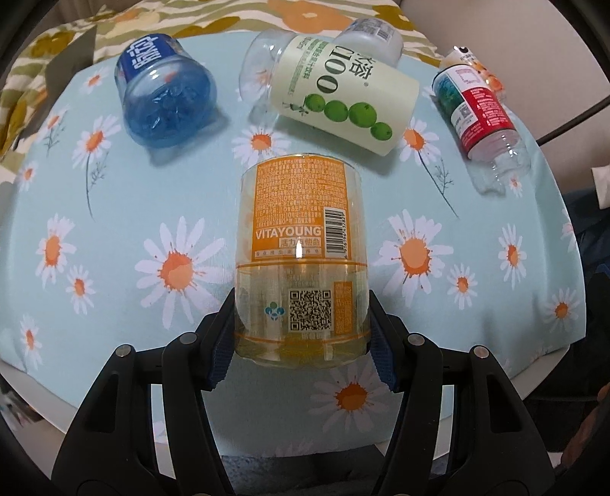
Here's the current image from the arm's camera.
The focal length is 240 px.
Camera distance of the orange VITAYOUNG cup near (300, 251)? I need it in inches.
3.0
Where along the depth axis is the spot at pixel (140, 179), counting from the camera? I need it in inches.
5.3
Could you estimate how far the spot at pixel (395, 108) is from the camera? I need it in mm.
113
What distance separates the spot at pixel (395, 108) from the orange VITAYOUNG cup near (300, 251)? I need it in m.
0.100
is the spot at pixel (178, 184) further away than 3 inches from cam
Yep.
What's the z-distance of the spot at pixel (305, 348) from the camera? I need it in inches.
2.8
